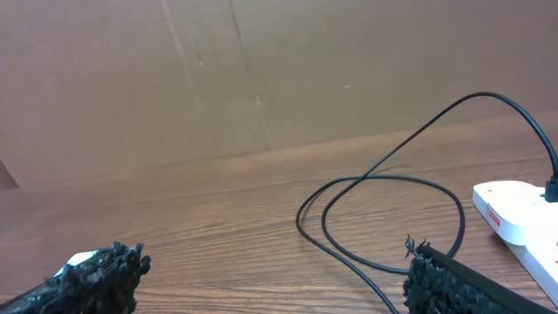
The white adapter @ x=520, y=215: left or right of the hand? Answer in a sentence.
From the hand's current position, the white adapter @ x=520, y=215 is to the right.
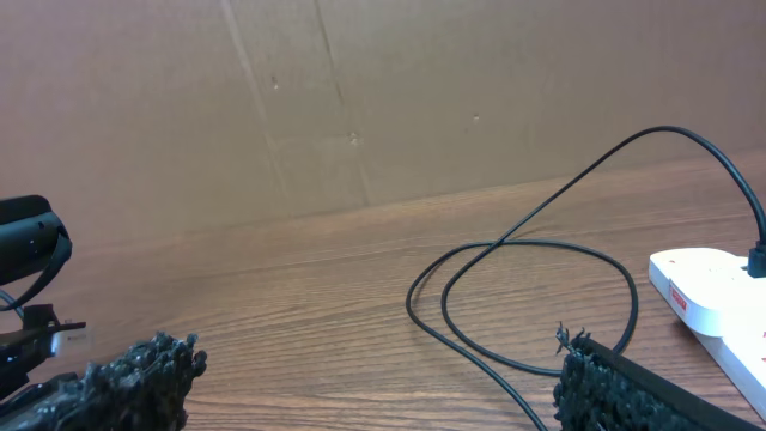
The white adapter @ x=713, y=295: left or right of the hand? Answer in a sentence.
From the hand's current position, the white adapter @ x=713, y=295 is to the right.
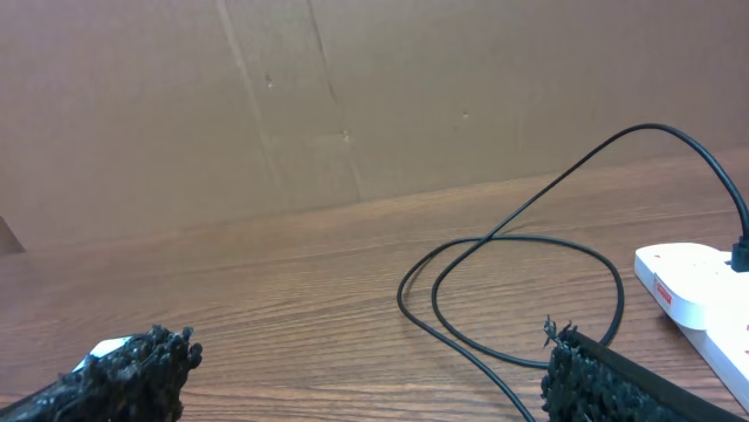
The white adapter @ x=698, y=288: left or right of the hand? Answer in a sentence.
From the hand's current position, the white adapter @ x=698, y=288 is to the right.
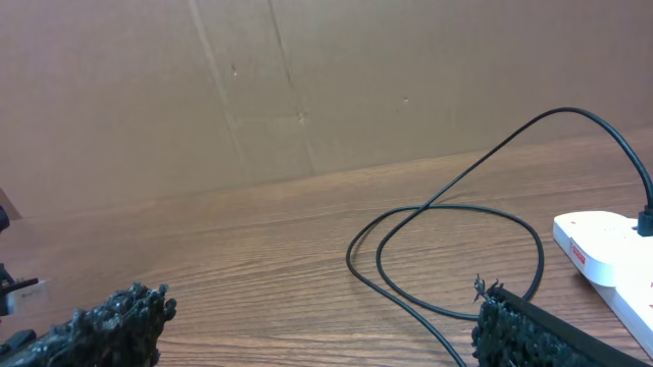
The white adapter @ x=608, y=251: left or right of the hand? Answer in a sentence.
From the hand's current position, the white adapter @ x=608, y=251 is to the right.
